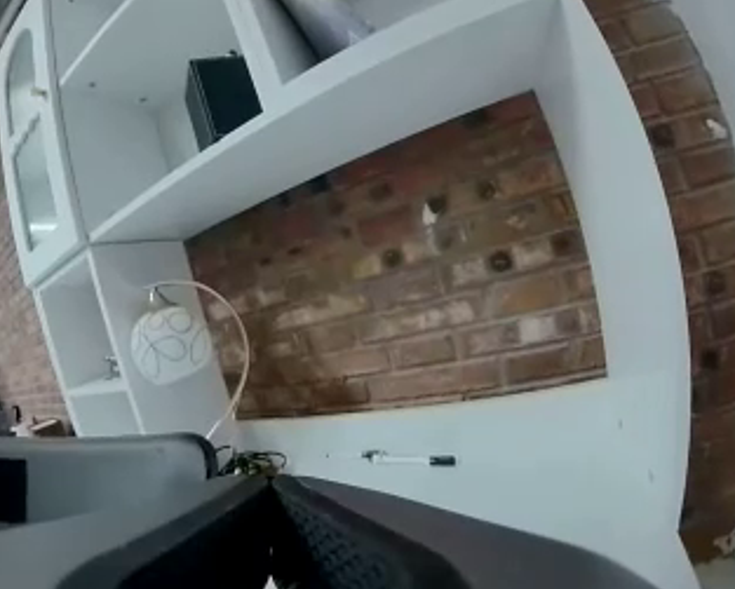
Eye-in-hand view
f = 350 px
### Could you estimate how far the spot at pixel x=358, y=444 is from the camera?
0.631 m

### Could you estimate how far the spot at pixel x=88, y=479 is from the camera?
0.078 m

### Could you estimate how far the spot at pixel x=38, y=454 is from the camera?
0.069 m

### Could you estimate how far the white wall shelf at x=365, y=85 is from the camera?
0.339 m

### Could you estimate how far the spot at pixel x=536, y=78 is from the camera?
0.442 m

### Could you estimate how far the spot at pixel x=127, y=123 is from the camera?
0.586 m

